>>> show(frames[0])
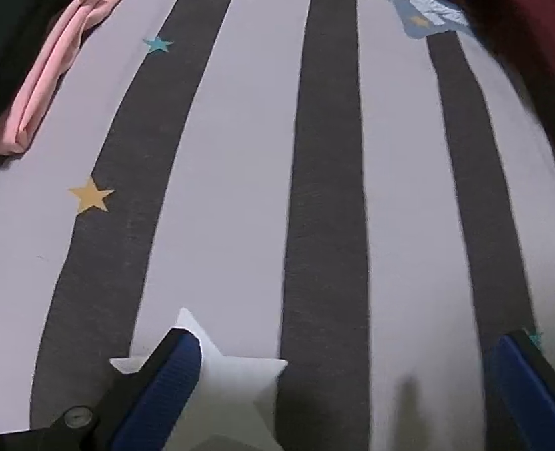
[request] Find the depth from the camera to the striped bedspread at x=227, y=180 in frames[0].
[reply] The camera sees the striped bedspread at x=227, y=180 in frames[0] at a depth of 0.210 m.
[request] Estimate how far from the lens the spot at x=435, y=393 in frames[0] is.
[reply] The distance from the camera to the spot at x=435, y=393 in frames[0] is 0.174 m.
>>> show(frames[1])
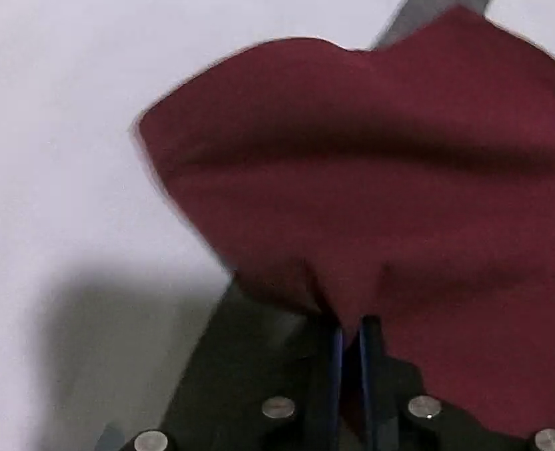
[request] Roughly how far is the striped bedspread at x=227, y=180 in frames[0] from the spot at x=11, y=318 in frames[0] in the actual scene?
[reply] The direct distance between the striped bedspread at x=227, y=180 in frames[0] and the spot at x=11, y=318 in frames[0] works out to 0.130 m.
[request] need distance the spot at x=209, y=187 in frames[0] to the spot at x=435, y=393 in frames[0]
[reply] The real-world distance between the spot at x=209, y=187 in frames[0] and the spot at x=435, y=393 in frames[0] is approximately 0.150 m.
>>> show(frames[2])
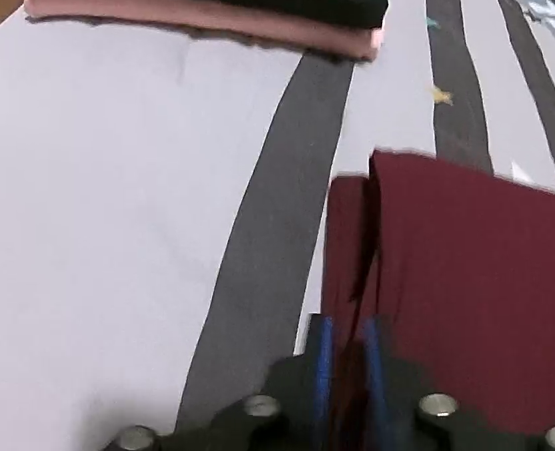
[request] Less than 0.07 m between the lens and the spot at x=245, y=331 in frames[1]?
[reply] nope
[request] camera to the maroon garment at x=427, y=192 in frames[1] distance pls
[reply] The maroon garment at x=427, y=192 in frames[1] appears at a camera distance of 0.130 m.
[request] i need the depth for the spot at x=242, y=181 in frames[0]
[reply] From the lens, the spot at x=242, y=181 in frames[0] is about 0.212 m away.
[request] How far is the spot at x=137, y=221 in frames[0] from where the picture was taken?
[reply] The z-distance from the camera to the spot at x=137, y=221 in frames[0] is 0.192 m.
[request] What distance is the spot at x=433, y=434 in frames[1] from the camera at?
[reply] Relative to the camera, the spot at x=433, y=434 in frames[1] sits at a depth of 0.065 m.
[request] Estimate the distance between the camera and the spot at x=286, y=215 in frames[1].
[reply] From the lens, the spot at x=286, y=215 in frames[1] is about 0.123 m away.
